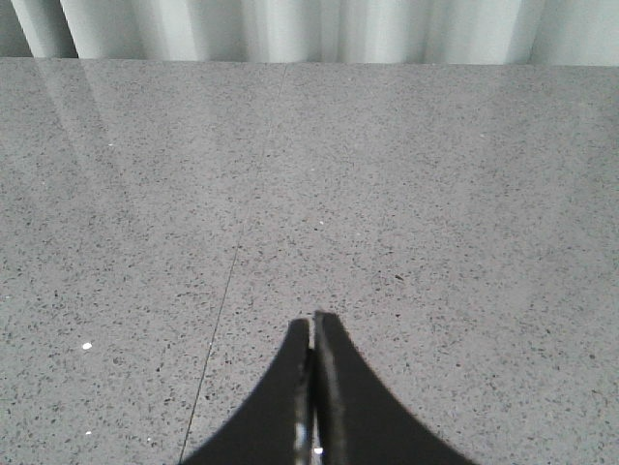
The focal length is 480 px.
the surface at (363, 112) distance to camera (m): 0.520
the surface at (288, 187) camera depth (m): 0.425
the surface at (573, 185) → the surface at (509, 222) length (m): 0.084
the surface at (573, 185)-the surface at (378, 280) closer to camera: surface at (378, 280)
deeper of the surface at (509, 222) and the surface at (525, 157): surface at (525, 157)
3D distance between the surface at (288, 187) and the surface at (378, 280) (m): 0.129
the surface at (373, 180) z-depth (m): 0.430
